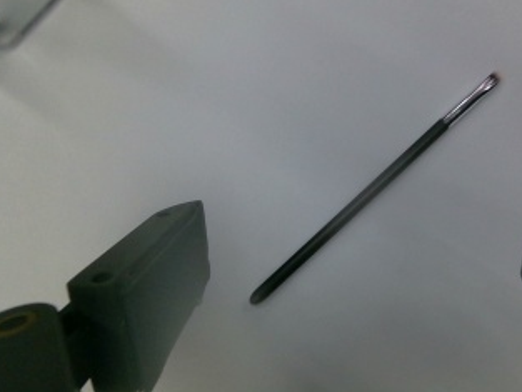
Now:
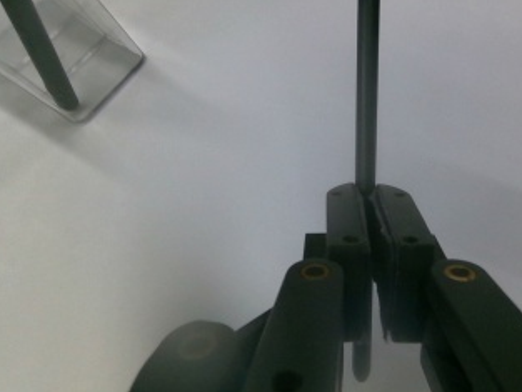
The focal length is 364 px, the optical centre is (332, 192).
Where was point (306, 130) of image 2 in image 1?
[271, 94]
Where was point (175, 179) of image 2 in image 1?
[127, 133]
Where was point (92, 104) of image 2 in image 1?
[17, 26]
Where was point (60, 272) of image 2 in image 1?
[1, 224]
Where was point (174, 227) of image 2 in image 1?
[127, 187]
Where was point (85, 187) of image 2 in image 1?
[21, 130]
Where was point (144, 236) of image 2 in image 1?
[94, 192]
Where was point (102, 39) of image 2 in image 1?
out of view
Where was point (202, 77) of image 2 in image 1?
[155, 10]
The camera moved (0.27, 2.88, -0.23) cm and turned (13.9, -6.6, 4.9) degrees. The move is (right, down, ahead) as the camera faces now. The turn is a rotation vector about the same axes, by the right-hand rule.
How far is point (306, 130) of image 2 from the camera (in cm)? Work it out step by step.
Match in image 1: (271, 94)
Lens distortion: small
Without the rotation = (271, 94) rotated by (-13.9, 6.6, -4.9) degrees = (311, 189)
Disparity in y = 189 - 130 = 59 px
Pixels from centre = 189 - 192 = -3 px
Depth = (focal length · move down - pixels from centre · move ahead) / disparity = (364 · 2.88 - (-3) · (-0.23)) / 59 = (1048.32 - 0.69) / 59 = 1047.63 / 59 = 17.8 cm
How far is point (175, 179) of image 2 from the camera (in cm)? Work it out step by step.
Match in image 1: (127, 133)
Lens distortion: small
Without the rotation = (127, 133) rotated by (-13.9, 6.6, -4.9) degrees = (180, 238)
Disparity in y = 238 - 179 = 59 px
Pixels from centre = 238 - 192 = 46 px
Depth = (focal length · move down - pixels from centre · move ahead) / disparity = (364 · 2.88 - 46 · (-0.23)) / 59 = (1048.32 - (-10.58)) / 59 = 1058.9 / 59 = 17.9 cm
